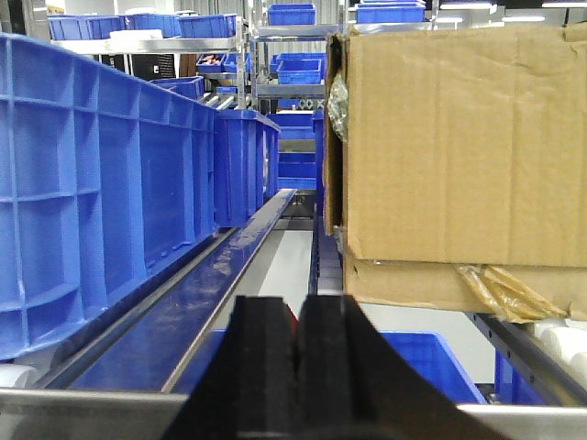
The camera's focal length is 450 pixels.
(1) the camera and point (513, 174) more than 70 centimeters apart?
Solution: No
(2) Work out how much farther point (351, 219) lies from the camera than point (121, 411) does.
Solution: About 11.0 centimeters
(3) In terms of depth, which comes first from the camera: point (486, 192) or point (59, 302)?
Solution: Point (59, 302)
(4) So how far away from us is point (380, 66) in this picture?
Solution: About 30.7 centimeters
